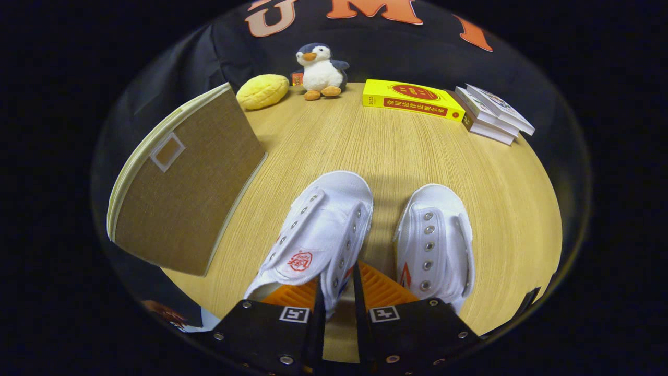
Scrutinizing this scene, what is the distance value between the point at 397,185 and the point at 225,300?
1.032ft

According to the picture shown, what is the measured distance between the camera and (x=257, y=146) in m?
0.260

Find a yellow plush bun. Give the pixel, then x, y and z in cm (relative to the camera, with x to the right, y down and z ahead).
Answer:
(262, 92), at (-21.7, -33.1, 36.3)

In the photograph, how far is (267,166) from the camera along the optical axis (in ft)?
0.907

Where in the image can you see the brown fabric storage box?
(182, 183)

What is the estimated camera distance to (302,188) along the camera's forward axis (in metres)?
0.243

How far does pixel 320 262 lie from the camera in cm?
11.4

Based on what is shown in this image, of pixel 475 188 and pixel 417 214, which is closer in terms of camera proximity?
pixel 417 214

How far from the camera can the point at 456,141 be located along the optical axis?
11.03 inches

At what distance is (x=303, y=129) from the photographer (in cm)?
33.1

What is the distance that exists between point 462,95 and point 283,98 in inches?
22.88

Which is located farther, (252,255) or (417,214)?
(252,255)

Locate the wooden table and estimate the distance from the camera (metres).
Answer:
(375,151), 0.273 metres

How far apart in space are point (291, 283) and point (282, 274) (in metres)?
0.012

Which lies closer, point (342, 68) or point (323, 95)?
point (342, 68)

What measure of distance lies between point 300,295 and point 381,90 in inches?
19.15

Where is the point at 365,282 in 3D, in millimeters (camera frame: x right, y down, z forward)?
(18, 70, 104)

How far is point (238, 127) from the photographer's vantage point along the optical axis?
0.203m

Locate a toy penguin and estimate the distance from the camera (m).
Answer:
(321,70), 0.346 m

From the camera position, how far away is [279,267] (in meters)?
0.112

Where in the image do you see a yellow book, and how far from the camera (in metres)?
(413, 99), 0.320 metres

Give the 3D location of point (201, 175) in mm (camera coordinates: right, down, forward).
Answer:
(-170, -28, 160)
